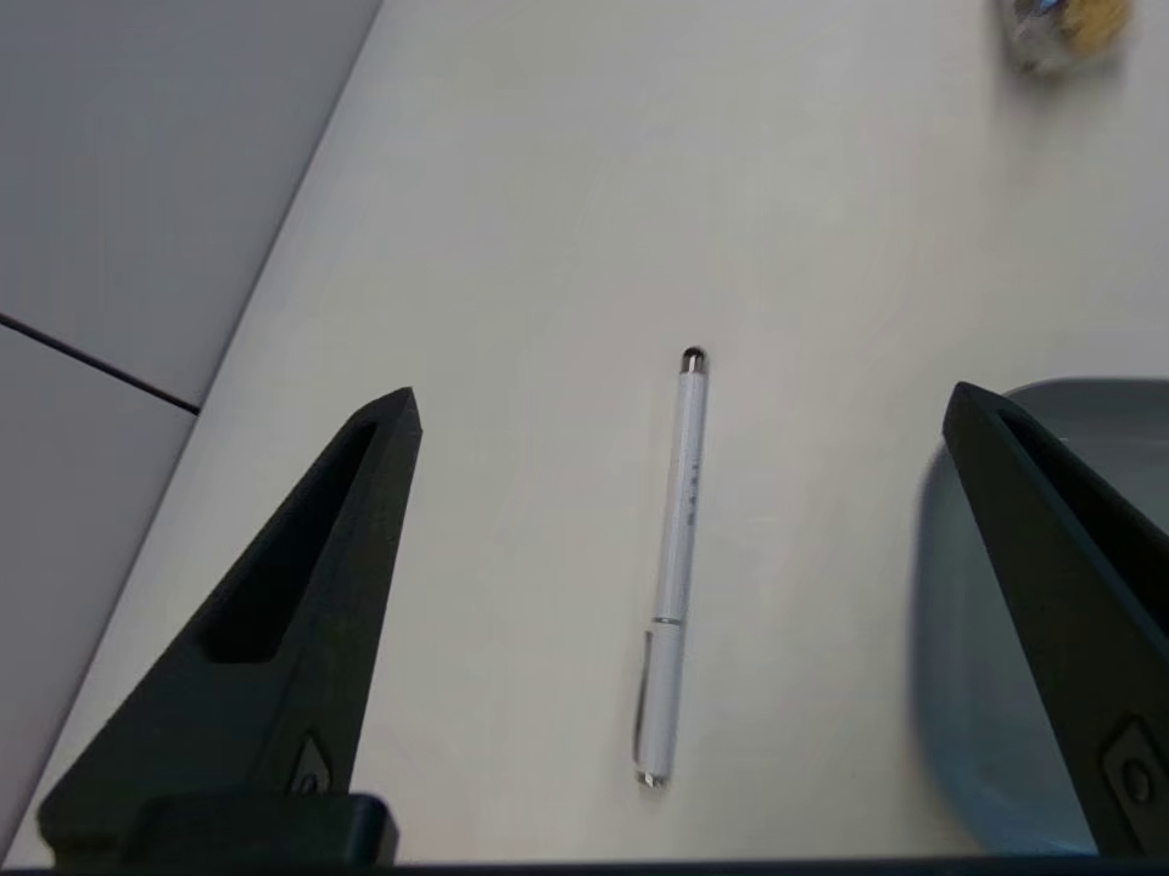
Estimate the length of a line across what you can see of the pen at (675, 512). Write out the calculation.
Real size ~ 14.2 cm
Endpoints: (650, 786), (691, 347)
Apparent size = sqrt((691 - 650)**2 + (786 - 347)**2) = 441 px
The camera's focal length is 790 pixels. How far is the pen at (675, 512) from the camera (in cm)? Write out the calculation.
Distance = focal length * real size / apparent size = 790 * 14.2 / 441 = 25.4 cm
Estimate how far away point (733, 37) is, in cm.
31.4
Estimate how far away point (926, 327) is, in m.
0.26
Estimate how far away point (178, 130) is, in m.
0.29
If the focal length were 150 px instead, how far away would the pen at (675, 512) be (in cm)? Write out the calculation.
Distance = focal length * real size / apparent size = 150 * 14.2 / 441 = 4.8 cm
